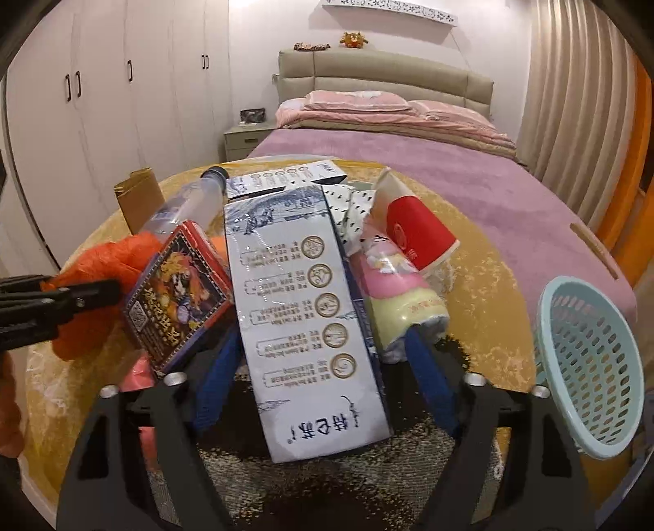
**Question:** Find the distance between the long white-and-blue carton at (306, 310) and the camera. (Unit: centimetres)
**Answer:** 11.0 cm.

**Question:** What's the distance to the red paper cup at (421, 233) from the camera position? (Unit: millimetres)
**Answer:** 158 mm.

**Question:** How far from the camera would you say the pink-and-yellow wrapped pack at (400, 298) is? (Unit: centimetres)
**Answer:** 12.8 cm.

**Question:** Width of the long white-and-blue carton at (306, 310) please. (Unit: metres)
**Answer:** 0.056 m.

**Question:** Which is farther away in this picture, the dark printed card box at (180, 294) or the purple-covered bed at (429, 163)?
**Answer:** The purple-covered bed.

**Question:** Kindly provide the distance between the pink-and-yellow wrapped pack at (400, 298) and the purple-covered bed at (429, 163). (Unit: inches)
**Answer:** 41.4 in.

